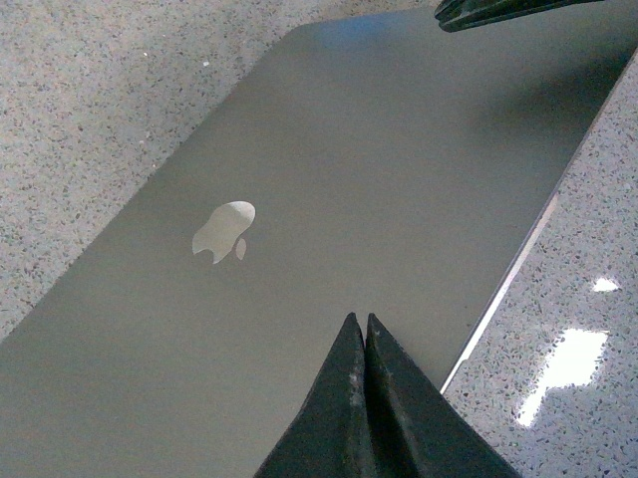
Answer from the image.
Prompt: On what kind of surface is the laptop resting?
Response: A speckled, polished stone-like surface

Prompt: What's the camera depth reading for the spot located at column 573, row 363, in centimetres? Return JSON.
Response: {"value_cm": 23.1}

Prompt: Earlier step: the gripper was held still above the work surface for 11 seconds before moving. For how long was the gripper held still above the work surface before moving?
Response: 11 seconds

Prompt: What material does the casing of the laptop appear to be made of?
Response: Grey metal

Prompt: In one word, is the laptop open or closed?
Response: Closed

Prompt: The spot at column 82, row 243 to the spot located at column 573, row 363, how far, in centimetres? Return JSON.
Response: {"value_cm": 30.4}

